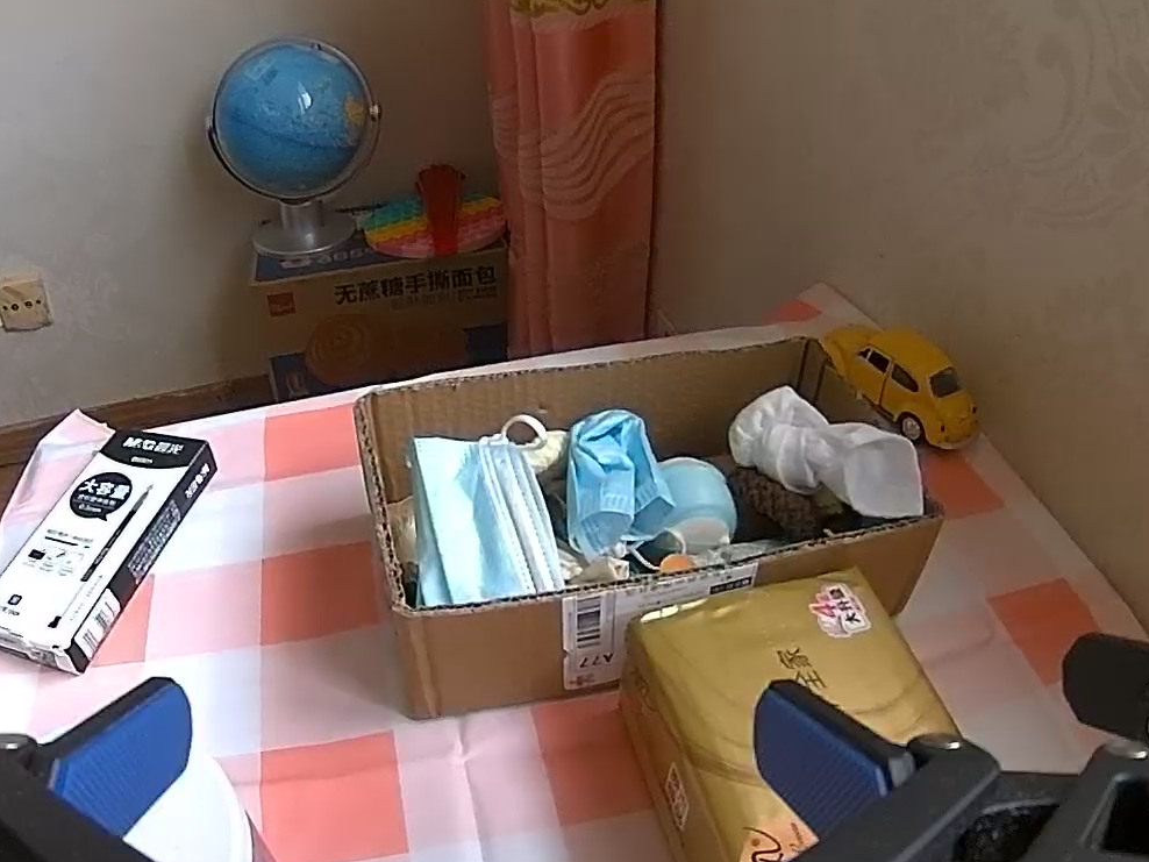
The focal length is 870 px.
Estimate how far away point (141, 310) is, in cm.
128.9
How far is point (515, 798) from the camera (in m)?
0.31
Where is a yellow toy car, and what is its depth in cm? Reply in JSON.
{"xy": [907, 382], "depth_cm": 45.1}
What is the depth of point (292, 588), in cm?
40.4
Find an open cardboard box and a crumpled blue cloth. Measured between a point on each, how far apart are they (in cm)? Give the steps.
Open cardboard box: pixel (483, 643), depth ≈ 30.9 cm
Crumpled blue cloth: pixel (605, 472), depth ≈ 37.0 cm
Offset in the image plane ≈ 8.2 cm
Depth offset = 37.0 - 30.9 = 6.1 cm
Distance = √(offset in the image plane² + depth offset²) = √(8.2² + 6.1²) = 10.2 cm
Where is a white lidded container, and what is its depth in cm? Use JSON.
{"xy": [199, 835], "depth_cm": 23.3}
